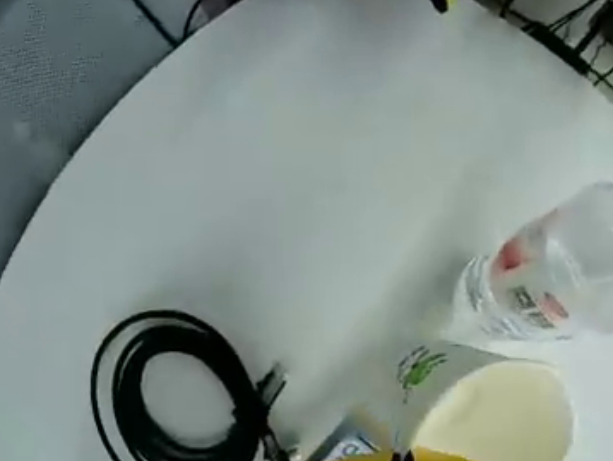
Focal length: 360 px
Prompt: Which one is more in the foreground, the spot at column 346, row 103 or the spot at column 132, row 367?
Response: the spot at column 132, row 367

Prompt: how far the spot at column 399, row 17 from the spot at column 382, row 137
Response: approximately 148 millimeters

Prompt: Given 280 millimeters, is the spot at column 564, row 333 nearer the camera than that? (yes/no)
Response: yes

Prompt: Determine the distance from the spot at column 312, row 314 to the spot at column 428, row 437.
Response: approximately 125 millimeters

